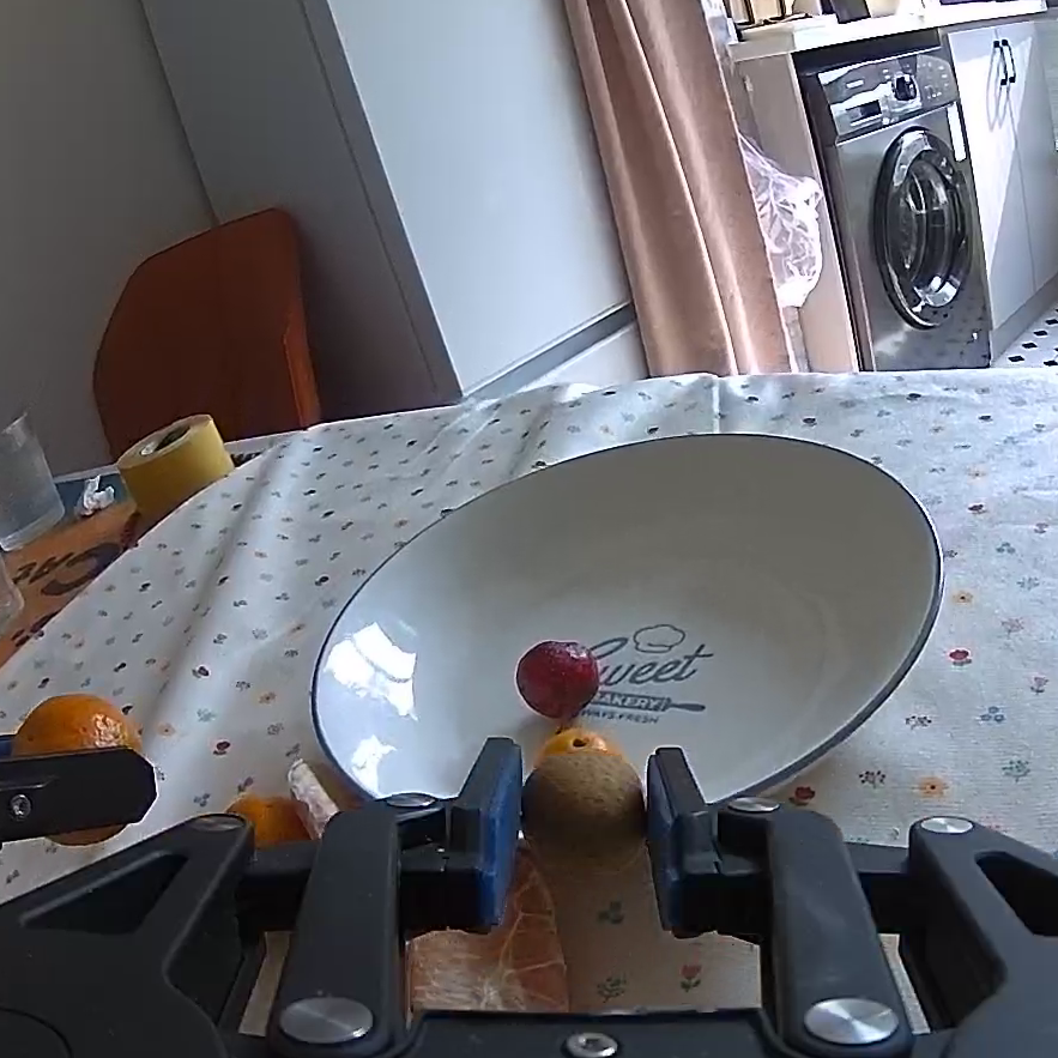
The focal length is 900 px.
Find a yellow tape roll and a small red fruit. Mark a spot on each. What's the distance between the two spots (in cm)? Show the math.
Yellow tape roll: pixel (181, 457), depth: about 57.6 cm
Small red fruit: pixel (554, 673), depth: about 28.2 cm
Gap in the image plane: about 29.2 cm
Depth gap = 57.6 - 28.2 = 29.4 cm
Distance = sqrt(gap in the image plane^2 + depth gap^2) = sqrt(29.2^2 + 29.4^2) = 41.4 cm
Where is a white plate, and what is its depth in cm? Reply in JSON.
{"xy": [747, 586], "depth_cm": 31.9}
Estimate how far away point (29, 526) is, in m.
0.672
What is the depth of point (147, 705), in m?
0.378
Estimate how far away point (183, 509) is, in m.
0.545
